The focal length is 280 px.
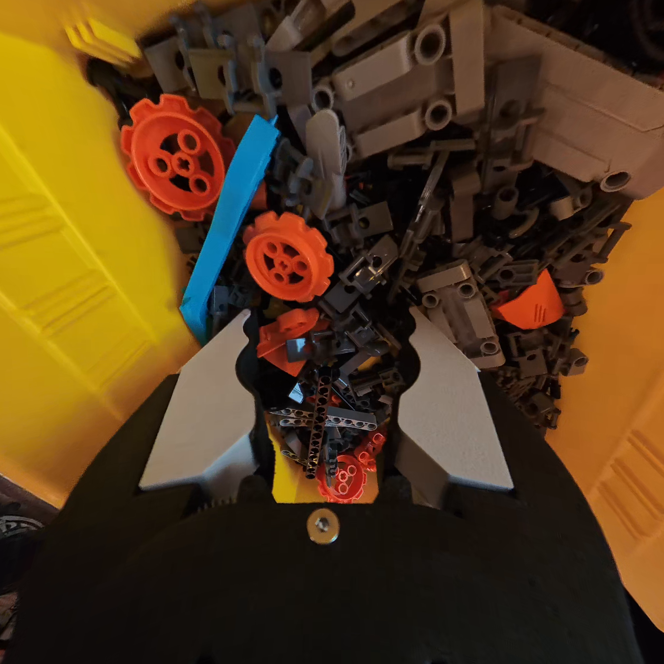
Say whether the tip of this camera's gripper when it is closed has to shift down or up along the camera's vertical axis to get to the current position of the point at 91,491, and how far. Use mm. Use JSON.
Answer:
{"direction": "down", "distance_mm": 49}

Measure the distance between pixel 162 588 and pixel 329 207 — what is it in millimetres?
105

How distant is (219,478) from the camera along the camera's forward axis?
0.065 m

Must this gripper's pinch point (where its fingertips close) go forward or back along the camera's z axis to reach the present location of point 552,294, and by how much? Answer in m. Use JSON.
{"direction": "back", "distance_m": 0.023}

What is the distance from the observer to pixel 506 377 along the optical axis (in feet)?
0.481

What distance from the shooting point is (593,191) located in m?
0.104

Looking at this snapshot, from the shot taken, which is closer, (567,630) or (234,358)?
(567,630)

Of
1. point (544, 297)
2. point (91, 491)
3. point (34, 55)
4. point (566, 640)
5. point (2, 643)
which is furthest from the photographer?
point (2, 643)

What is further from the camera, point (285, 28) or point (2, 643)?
point (2, 643)

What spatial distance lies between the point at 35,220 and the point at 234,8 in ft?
0.274

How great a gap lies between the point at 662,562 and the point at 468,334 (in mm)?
133

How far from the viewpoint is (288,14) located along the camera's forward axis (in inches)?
3.18

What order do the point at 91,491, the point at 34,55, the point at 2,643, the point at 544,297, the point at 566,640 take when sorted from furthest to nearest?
1. the point at 2,643
2. the point at 544,297
3. the point at 34,55
4. the point at 91,491
5. the point at 566,640

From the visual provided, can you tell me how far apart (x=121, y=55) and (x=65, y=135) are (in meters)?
0.032

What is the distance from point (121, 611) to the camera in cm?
4.1

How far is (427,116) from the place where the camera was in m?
0.082

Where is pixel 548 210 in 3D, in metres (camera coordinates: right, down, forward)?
(0.083, -0.047, 0.107)

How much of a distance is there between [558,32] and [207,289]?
0.136m

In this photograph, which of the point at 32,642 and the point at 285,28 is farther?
the point at 285,28

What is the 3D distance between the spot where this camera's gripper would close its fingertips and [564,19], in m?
0.122

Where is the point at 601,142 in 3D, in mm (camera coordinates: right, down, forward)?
(80, -56, 83)

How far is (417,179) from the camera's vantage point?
10.1 cm

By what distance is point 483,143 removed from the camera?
89 mm

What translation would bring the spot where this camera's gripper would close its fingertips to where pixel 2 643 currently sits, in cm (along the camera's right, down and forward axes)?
(-260.0, 247.6, 204.7)

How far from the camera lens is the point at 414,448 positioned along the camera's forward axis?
68 millimetres

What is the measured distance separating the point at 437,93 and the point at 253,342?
108 millimetres

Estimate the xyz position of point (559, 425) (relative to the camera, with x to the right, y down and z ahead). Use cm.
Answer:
(14.2, 5.9, 17.5)
